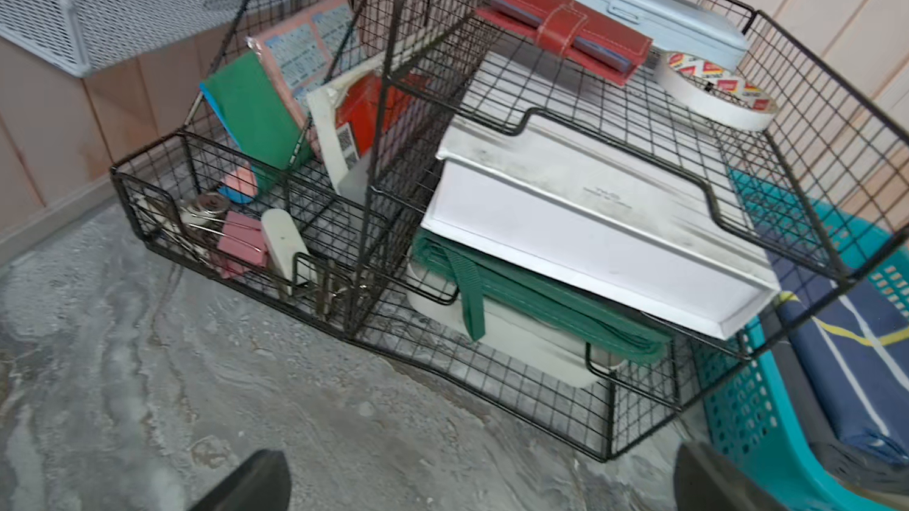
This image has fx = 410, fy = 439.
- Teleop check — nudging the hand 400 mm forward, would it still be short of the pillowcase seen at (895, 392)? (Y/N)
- N
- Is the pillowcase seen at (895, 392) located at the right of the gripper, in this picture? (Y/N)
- Y
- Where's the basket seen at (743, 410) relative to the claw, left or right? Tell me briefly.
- Pretty sure it's right.
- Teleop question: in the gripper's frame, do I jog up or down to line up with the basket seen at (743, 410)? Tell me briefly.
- Move the gripper down.
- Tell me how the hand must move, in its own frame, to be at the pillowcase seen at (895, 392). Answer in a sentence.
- Move the gripper 302 mm right, 150 mm down and 152 mm forward.
